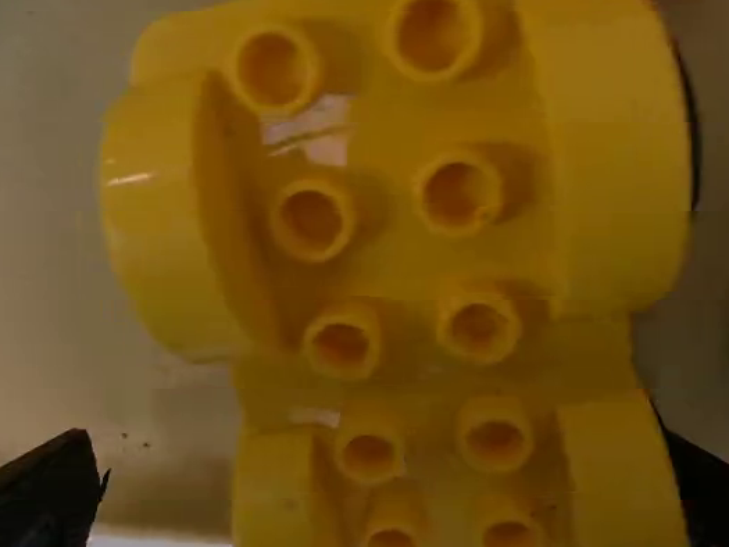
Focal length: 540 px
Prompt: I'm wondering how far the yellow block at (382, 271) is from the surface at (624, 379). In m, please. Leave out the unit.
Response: 0.032

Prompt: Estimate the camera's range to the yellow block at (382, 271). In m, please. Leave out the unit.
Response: 0.061

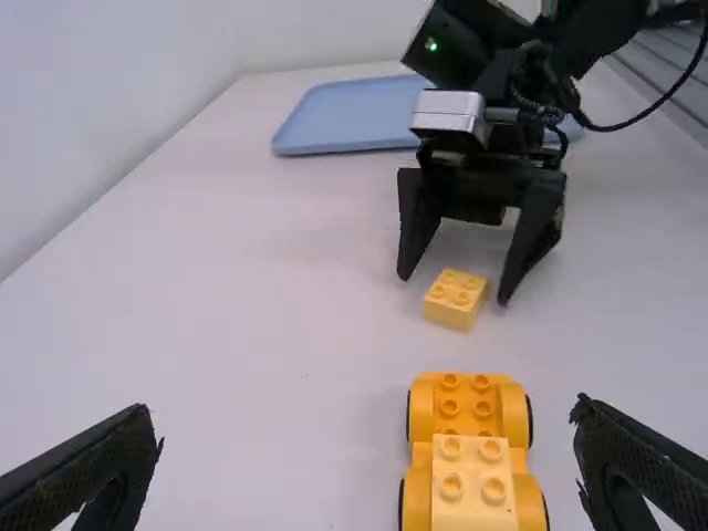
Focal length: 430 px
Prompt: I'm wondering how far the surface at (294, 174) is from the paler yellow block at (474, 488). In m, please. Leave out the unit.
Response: 0.406

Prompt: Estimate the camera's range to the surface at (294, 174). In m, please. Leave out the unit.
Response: 0.502

